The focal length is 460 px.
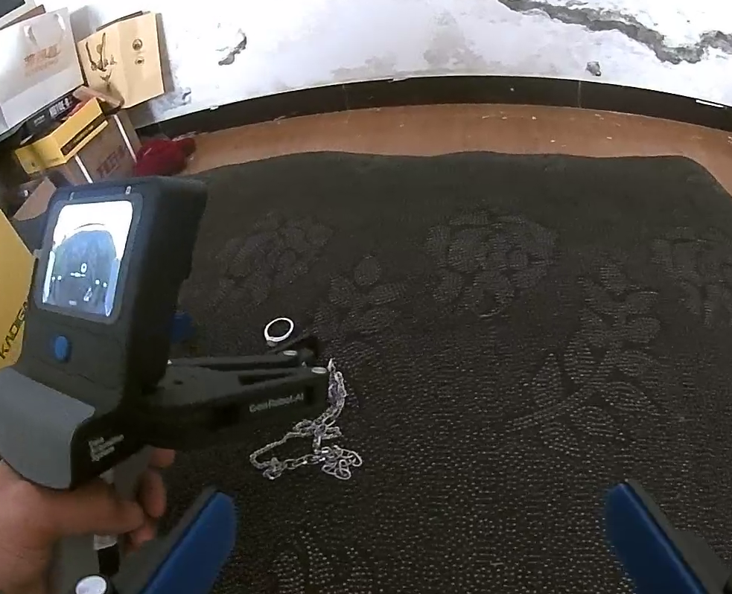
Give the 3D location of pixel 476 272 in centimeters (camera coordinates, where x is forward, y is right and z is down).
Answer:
(29.3, 7.2, -1.7)

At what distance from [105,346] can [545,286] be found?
0.246 m

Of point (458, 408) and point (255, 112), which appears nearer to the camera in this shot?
point (458, 408)

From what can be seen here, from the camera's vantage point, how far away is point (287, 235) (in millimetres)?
355

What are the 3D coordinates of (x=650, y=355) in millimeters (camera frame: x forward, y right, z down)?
(226, 164, 30)

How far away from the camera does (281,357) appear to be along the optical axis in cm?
22.0

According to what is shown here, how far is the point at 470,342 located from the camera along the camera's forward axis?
25.6 centimetres

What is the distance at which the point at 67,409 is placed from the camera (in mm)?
128

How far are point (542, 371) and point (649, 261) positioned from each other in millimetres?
129

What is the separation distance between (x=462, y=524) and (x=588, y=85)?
152.7cm

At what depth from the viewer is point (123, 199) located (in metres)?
0.154

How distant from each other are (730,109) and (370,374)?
1709mm

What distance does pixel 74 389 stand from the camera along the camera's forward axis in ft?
0.453

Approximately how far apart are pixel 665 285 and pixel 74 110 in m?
1.622

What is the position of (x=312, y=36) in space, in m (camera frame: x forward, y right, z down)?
(1.362, -0.204, -0.888)

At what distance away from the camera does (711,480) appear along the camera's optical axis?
16.8 centimetres

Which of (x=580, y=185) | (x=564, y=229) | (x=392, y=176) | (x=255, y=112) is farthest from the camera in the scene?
(x=255, y=112)

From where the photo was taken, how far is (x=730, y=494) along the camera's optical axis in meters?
0.160

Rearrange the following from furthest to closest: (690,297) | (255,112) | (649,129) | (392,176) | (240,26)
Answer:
(255,112)
(240,26)
(649,129)
(392,176)
(690,297)

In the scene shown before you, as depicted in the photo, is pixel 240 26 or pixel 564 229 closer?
pixel 564 229

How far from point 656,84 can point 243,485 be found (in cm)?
164.4

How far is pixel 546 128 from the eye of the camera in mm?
1278

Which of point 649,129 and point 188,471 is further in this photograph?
point 649,129
